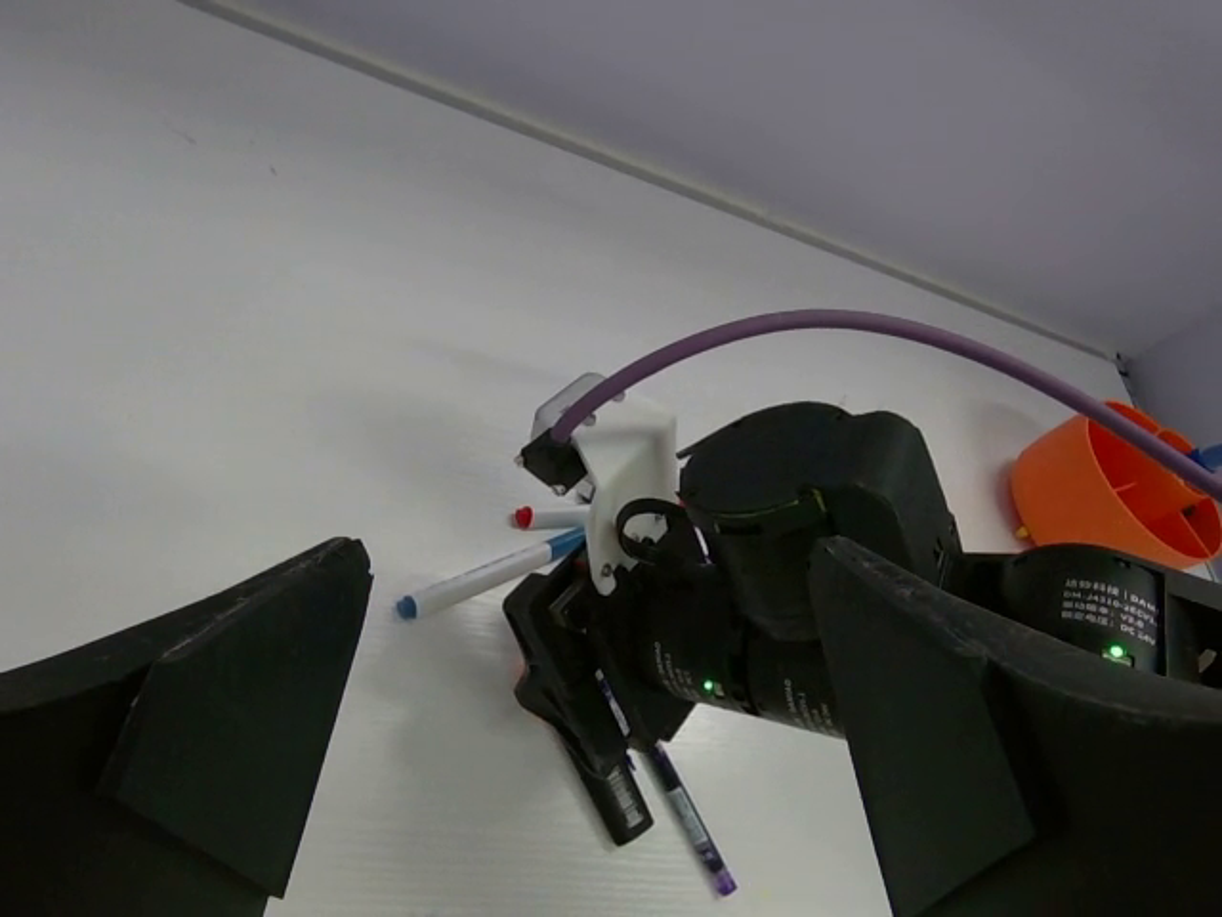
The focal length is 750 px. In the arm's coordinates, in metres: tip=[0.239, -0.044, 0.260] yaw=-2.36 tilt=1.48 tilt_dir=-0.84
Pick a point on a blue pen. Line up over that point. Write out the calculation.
Blue pen: pixel (478, 583)
Going straight down, the gripper lands at: (381, 779)
Gap right in the picture ≈ 0.034 m
Gap up in the picture ≈ 0.101 m
Picture right, in the arm's axes = (cos(yaw), sin(yaw)) = (cos(-2.36), sin(-2.36)) = (-0.710, -0.704)
Picture up, in the arm's axes = (-sin(yaw), cos(yaw)) = (0.704, -0.710)
Move = gap right × picture right + gap up × picture up = 0.034 × (-0.710, -0.704) + 0.101 × (0.704, -0.710) = (0.047, -0.096) m
New position = tip + move = (0.239, -0.044) + (0.047, -0.096) = (0.286, -0.140) m
Distance to move = √(0.047² + (-0.096)²) = 0.107 m
Lined up already (within 0.02 m)? 0.107 ≥ 0.02, so no
